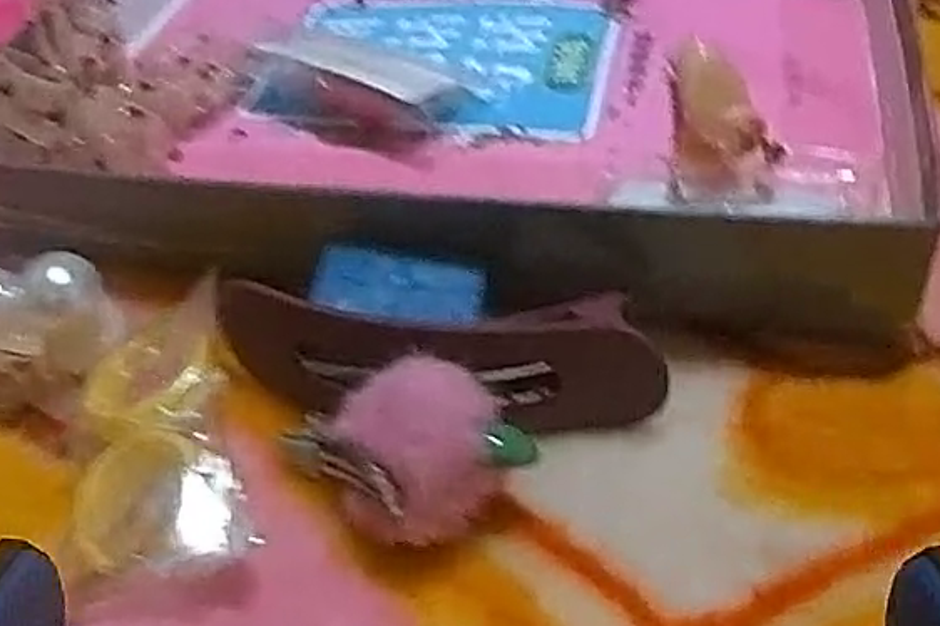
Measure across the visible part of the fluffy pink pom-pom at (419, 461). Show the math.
Physical span ≈ 3.9 cm
Edge pixels: (403, 357), (432, 544)
Apparent span = √((432 − 403)² + (544 − 357)²) = 189 px
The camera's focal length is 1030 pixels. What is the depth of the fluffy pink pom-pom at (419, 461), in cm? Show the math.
Distance = focal length × physical span / apparent span = 1030 × 3.9 / 189 = 21.3 cm
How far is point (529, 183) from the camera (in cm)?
30.4
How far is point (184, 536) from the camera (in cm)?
20.7
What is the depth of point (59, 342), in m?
0.25
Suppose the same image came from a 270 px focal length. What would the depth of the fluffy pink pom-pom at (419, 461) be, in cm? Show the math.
Distance = focal length × physical span / apparent span = 270 × 3.9 / 189 = 5.6 cm
